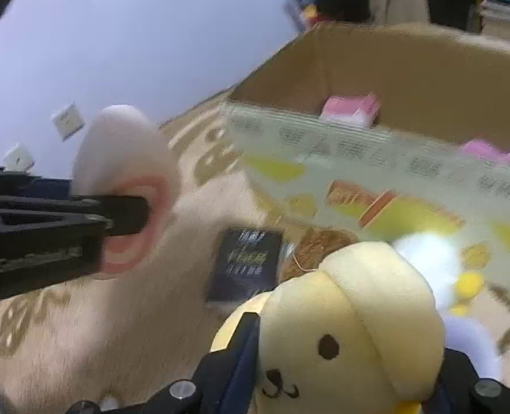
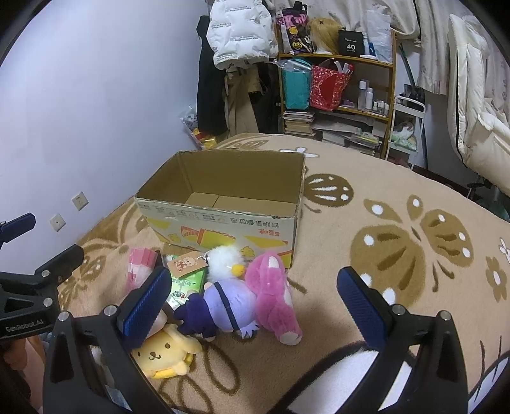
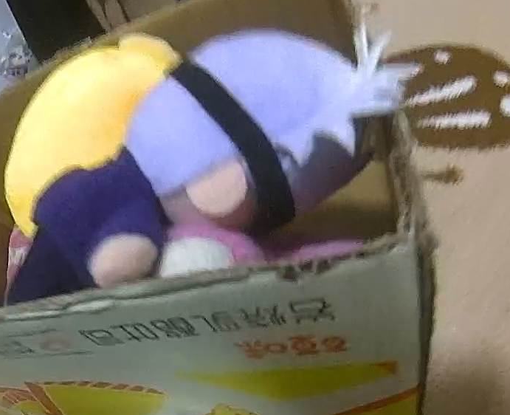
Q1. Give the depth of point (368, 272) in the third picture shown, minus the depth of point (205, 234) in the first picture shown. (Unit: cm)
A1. -22.4 cm

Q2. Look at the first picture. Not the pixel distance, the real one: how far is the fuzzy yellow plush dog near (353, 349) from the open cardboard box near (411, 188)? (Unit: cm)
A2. approx. 12.4 cm

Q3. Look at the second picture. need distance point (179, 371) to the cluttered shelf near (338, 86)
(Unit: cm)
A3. approx. 118.4 cm

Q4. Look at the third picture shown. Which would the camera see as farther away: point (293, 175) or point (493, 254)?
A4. point (493, 254)

